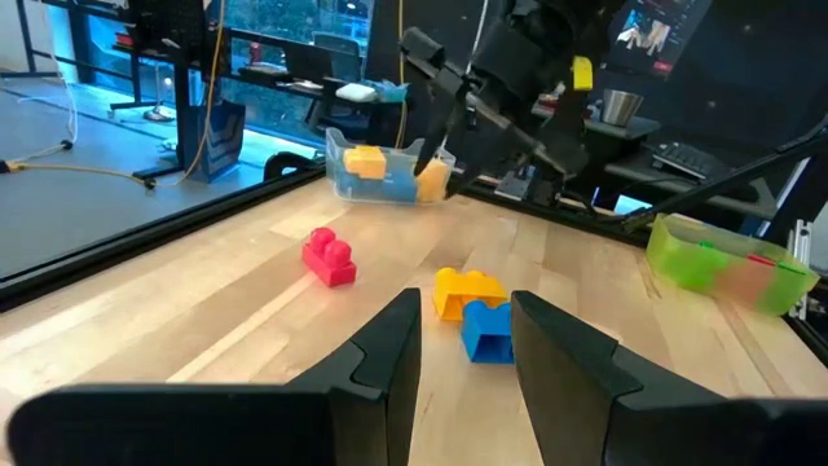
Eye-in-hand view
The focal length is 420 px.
If the gripper drifted off the blue block at [487, 325] and ended up over the red block at [326, 251], which way did it drift, left or right? Answer: left
Which way, rightward or leftward in the camera's view, must the blue block at [487, 325] be slid to knock into the red block at [326, 251]? Answer: leftward
